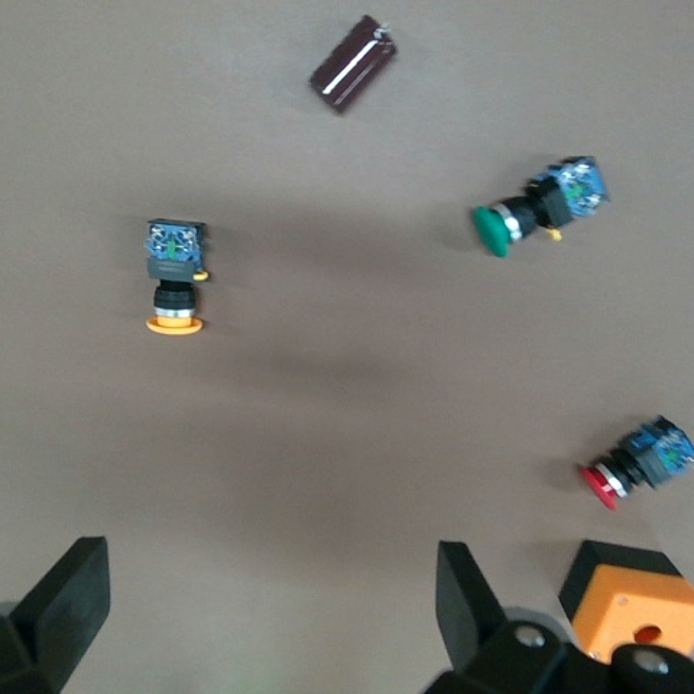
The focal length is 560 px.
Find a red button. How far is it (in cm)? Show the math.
Position in the image: (636, 463)
Opposite edges: (594, 492), (685, 434)
Size in pixels = sqrt((685 - 594)^2 + (492 - 434)^2) = 108 px
Physical size: about 8.0 cm
Depth = focal length * physical size / size in pixels = 560 * 8.0 / 108 = 41.5 cm
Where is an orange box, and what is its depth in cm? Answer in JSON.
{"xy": [636, 609], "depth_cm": 42.8}
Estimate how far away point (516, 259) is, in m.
0.401
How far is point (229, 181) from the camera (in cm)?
38.9
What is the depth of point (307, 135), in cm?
37.7
